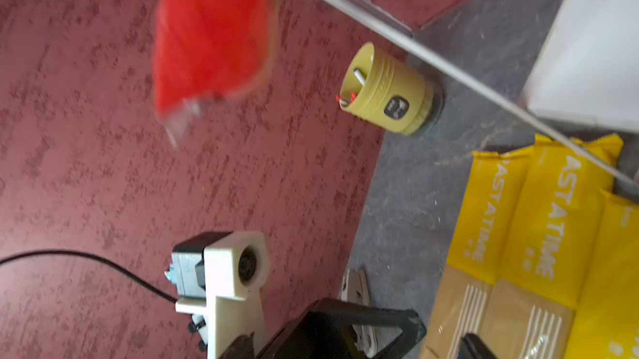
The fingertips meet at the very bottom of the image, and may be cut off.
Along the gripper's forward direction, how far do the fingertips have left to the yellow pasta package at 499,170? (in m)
About 0.295 m

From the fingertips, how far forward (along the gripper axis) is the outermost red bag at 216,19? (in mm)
About 18 mm

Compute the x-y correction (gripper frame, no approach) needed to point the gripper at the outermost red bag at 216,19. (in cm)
Left: 3.1 cm, up: 8.4 cm

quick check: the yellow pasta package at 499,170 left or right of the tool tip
Right

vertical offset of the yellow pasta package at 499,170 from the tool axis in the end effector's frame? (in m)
Down: 0.088 m

